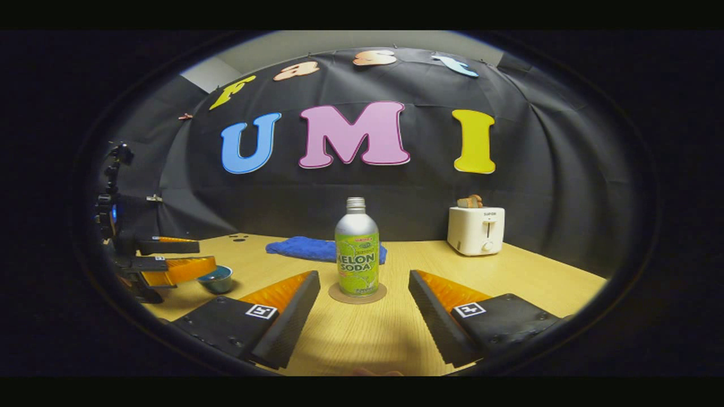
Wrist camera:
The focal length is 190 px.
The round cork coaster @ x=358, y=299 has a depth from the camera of 25.9cm.
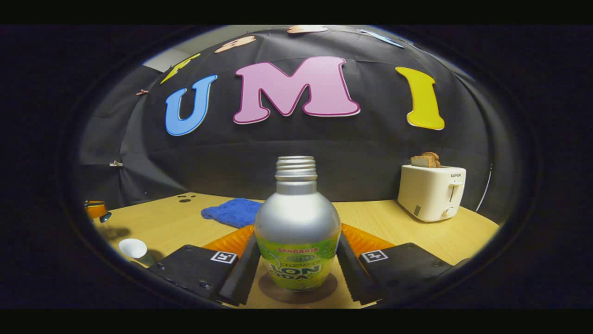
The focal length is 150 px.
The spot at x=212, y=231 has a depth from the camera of 28.1cm.
